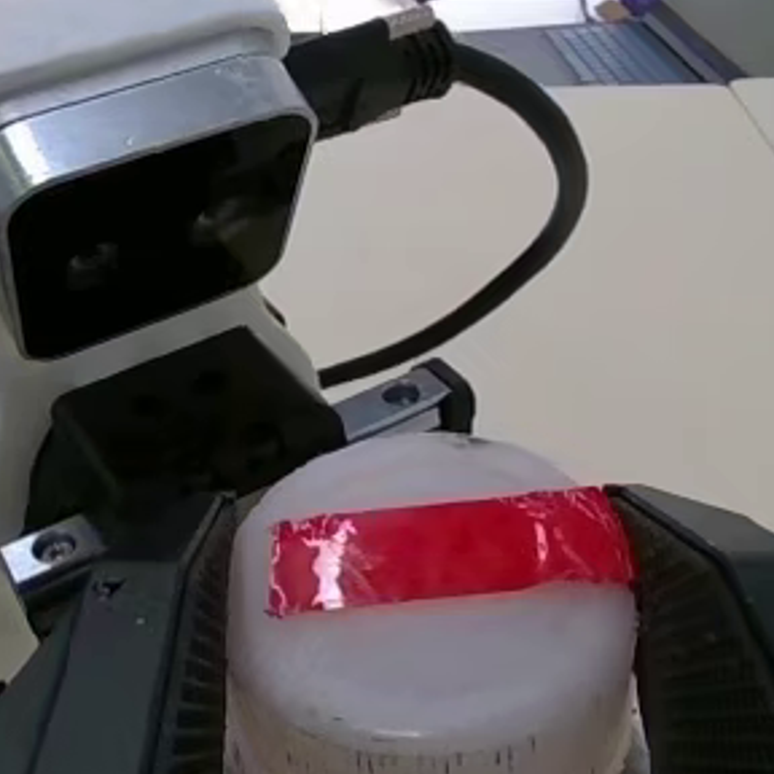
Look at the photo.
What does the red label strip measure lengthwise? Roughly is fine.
Around 31 mm

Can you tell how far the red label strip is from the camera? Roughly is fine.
Around 93 mm

